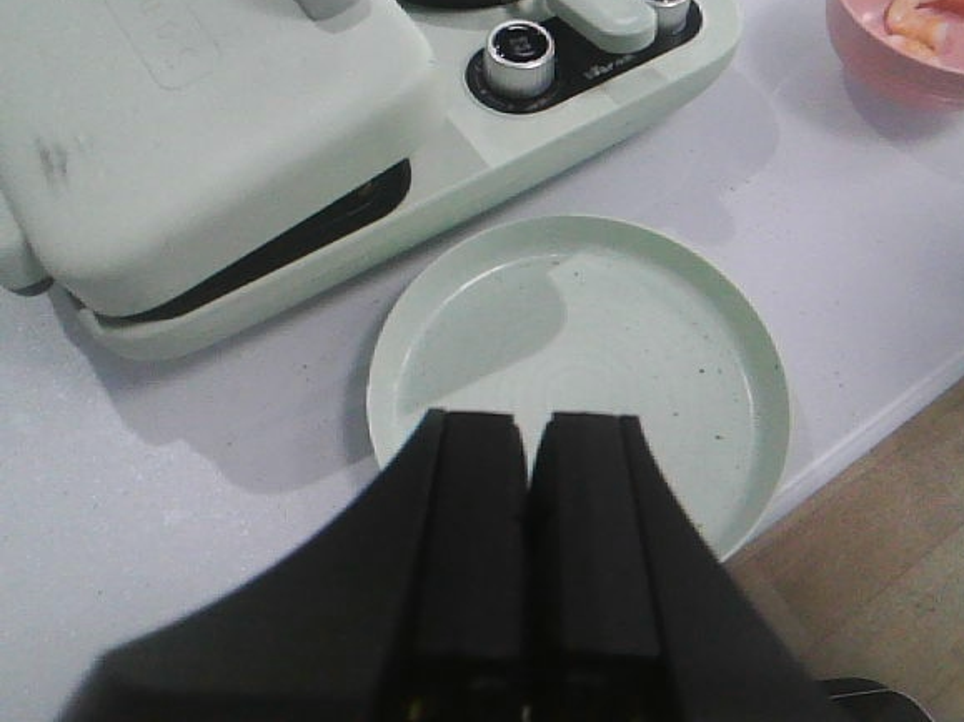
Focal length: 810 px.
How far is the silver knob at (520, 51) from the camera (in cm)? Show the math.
Actual size ≈ 3.7 cm
Edges: (520, 20), (520, 97)
Size in the image = 97 − 20 = 77 px
Distance from the camera = focal length × actual size ÷ size in the image = 810 × 3.7 ÷ 77 = 38.9 cm
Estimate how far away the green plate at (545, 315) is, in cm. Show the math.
Actual size ≈ 18.2 cm
Edges: (392, 311), (788, 422)
Size in the image = √((788 − 392)² + (422 − 311)²) = 411 px
Distance from the camera = focal length × actual size ÷ size in the image = 810 × 18.2 ÷ 411 = 35.9 cm
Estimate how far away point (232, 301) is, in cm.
32.8
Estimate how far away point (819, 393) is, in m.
0.383
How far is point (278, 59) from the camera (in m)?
0.314
